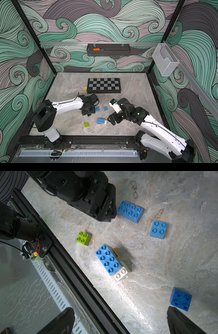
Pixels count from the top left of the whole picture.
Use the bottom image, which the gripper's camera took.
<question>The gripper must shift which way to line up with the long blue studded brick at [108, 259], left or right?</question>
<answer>left</answer>
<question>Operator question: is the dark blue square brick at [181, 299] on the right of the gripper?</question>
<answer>yep</answer>
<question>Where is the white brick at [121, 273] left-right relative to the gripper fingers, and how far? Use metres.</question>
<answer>0.005 m right</answer>
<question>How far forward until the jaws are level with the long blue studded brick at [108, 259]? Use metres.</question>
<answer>0.127 m</answer>
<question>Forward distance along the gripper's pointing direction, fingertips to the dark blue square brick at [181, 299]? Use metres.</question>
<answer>0.079 m</answer>
